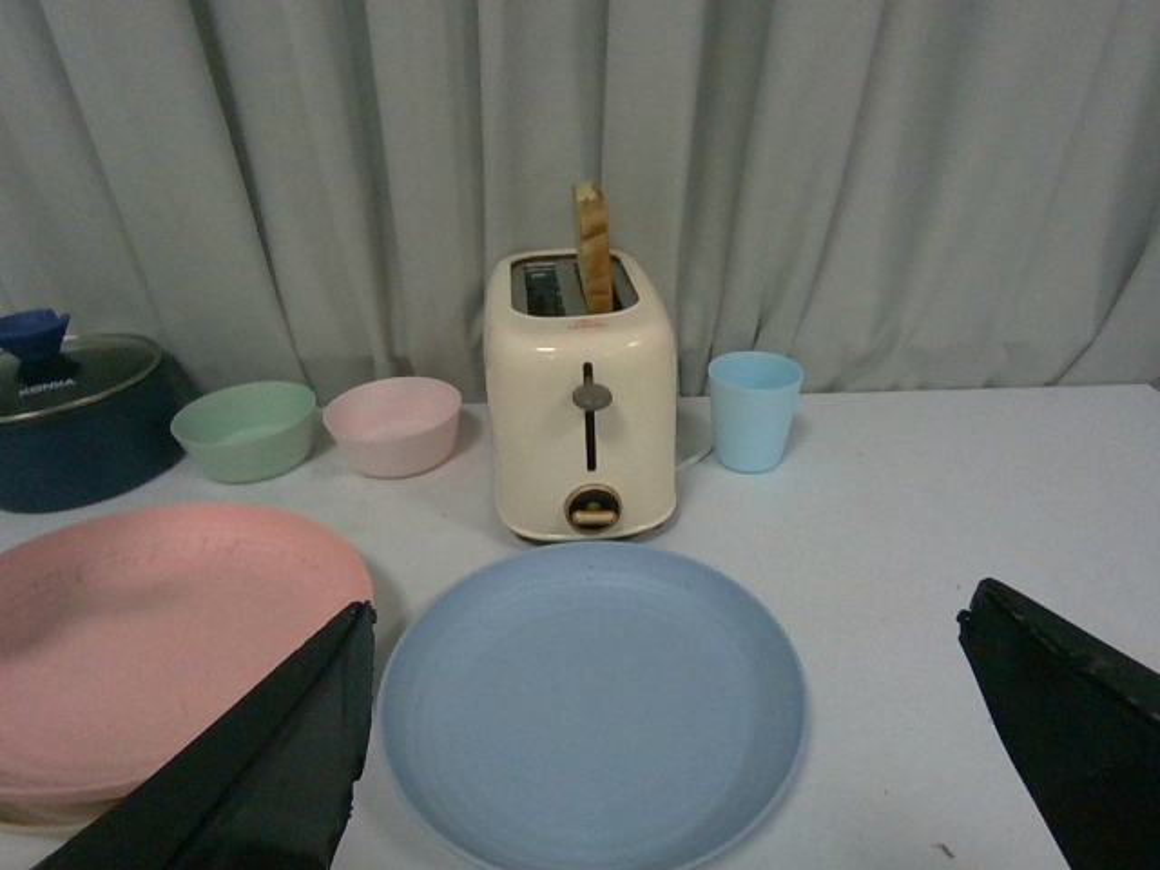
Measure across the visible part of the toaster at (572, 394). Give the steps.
Actual span ~ 12.6 cm
Edge pixels: (488, 399), (676, 389)
Span in pixels = sqrt((676 - 488)**2 + (399 - 389)**2) = 188 px
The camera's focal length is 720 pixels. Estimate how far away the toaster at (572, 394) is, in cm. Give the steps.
Depth = focal length * actual span / span in pixels = 720 * 12.6 / 188 = 48.3 cm
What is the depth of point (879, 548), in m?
0.52
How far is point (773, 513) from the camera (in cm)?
55.5
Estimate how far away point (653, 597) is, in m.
0.46
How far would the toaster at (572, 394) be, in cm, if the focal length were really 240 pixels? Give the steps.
Depth = focal length * actual span / span in pixels = 240 * 12.6 / 188 = 16.1 cm
